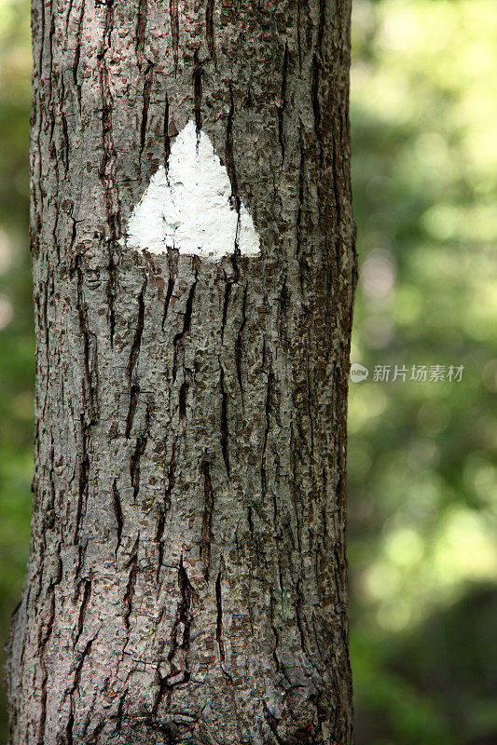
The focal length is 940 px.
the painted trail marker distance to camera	81 cm
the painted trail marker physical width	10 cm
